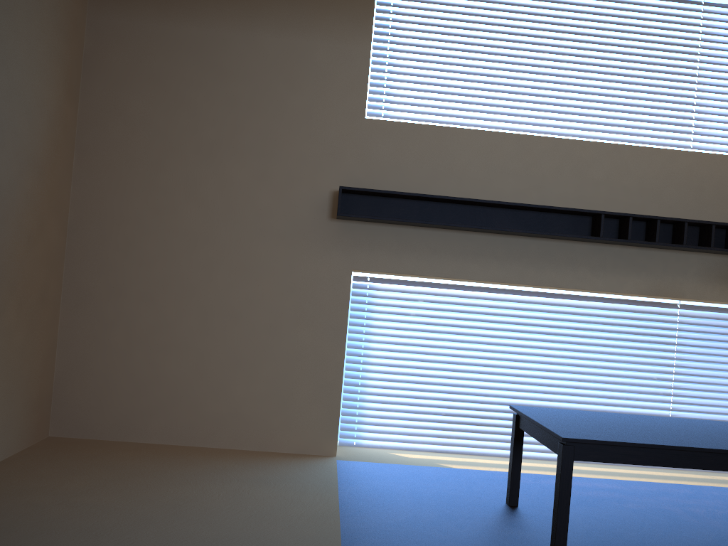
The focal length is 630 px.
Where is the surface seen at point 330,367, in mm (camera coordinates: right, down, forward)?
(-246, 583, 4692)

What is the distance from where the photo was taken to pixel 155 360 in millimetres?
4621

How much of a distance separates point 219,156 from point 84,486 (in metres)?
2.42

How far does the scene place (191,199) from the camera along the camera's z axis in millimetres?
4639

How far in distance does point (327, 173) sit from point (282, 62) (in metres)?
0.88

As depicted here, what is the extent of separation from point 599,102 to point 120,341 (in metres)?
4.22

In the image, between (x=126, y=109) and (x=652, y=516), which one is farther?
(x=126, y=109)

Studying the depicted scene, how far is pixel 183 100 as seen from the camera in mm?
4639

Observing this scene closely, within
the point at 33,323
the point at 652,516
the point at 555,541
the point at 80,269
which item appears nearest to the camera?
the point at 555,541

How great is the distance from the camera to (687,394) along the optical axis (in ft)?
17.1

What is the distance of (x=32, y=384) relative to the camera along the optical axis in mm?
4238

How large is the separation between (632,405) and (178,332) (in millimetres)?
3670

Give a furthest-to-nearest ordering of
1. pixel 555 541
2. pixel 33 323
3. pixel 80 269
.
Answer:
pixel 80 269 → pixel 33 323 → pixel 555 541

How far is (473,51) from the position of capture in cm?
512

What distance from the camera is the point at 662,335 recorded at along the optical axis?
5.20 meters

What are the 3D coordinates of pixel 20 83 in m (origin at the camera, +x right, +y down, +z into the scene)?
(-2.04, -1.22, 3.74)

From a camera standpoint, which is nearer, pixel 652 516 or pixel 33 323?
pixel 652 516

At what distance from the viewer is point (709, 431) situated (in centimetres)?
359

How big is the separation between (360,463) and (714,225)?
10.3ft

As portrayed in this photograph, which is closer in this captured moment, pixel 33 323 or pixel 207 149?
pixel 33 323

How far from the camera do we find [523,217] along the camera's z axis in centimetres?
475

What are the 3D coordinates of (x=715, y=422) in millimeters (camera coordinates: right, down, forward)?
(2206, 835, 3955)

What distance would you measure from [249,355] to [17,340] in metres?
1.51
